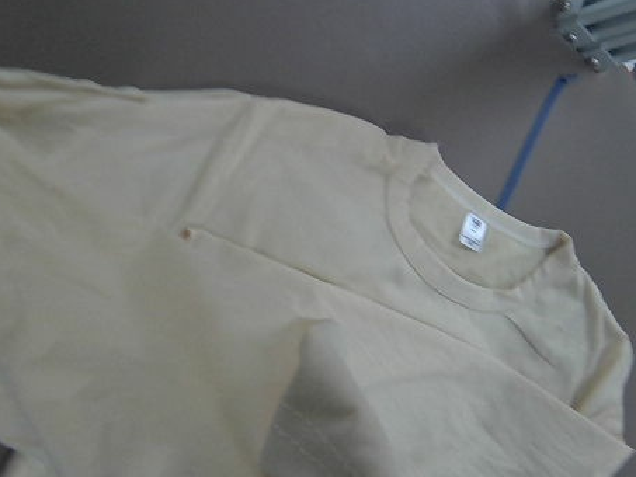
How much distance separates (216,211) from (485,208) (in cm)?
20.5

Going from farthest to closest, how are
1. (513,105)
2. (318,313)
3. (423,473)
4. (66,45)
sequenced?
(513,105), (423,473), (318,313), (66,45)

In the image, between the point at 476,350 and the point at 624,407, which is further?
the point at 624,407

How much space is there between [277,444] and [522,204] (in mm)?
338

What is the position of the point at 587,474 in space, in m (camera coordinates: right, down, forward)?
(0.208, 0.182, 0.502)

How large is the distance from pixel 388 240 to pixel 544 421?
19.2 centimetres

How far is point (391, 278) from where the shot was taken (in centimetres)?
43.5

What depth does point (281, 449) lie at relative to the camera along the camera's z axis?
8.49 inches

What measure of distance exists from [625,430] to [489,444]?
157mm

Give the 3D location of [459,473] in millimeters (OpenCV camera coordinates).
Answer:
(99, 163, 457)

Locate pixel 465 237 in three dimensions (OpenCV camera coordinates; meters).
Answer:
(0.106, -0.001, 0.466)

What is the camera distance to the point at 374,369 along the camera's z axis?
0.428 meters

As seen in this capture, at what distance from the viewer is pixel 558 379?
0.504 m

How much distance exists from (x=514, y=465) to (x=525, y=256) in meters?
0.154

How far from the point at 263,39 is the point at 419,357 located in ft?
0.759

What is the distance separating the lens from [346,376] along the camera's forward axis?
22.9 cm

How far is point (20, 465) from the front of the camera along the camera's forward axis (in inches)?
13.07

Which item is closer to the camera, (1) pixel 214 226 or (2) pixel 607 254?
(1) pixel 214 226

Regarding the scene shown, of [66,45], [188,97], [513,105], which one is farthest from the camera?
[513,105]

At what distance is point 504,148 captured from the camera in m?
0.487

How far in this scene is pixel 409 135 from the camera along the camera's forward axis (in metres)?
0.446

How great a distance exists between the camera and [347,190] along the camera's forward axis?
0.420m

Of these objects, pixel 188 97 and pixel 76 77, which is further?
pixel 188 97
